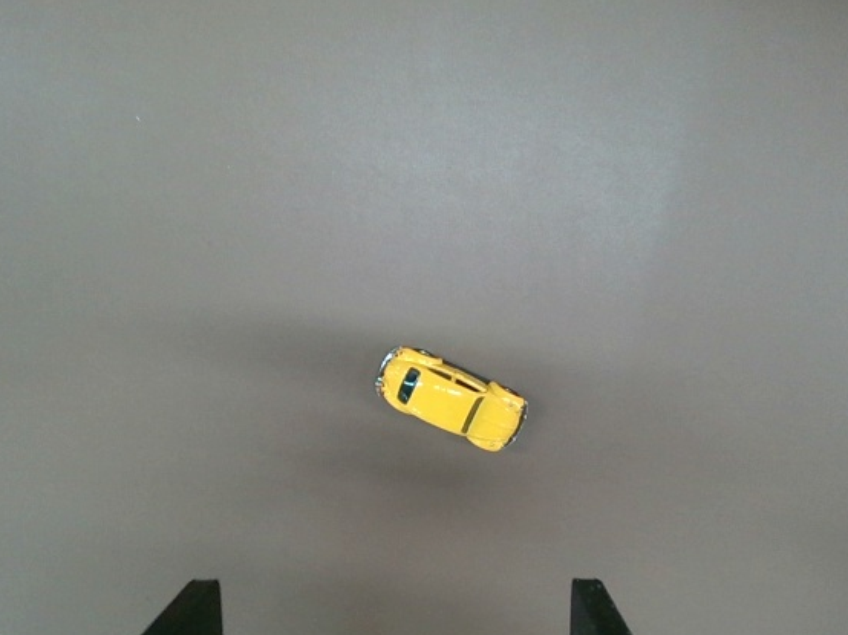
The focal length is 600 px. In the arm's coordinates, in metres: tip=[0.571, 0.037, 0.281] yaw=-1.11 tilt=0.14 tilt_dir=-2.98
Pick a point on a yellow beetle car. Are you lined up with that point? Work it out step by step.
Yellow beetle car: pixel (421, 384)
Where the gripper would land: (434, 378)
Offset right in the picture ≈ -0.008 m
Offset up in the picture ≈ -0.004 m
Picture right, in the arm's axes = (cos(yaw), sin(yaw)) = (cos(-1.11), sin(-1.11)) = (0.445, -0.896)
Picture up, in the arm's axes = (-sin(yaw), cos(yaw)) = (0.896, 0.445)
Move = offset right · picture right + offset up · picture up = -0.008 · (0.445, -0.896) + (-0.004) · (0.896, 0.445) = (-0.007, 0.005) m
Goal = tip + move = (0.571, 0.037) + (-0.007, 0.005) = (0.564, 0.042) m
Distance to move = √((-0.007)² + 0.005²) = 0.009 m
Lined up (within 0.02 m)? 0.009 < 0.02, so yes
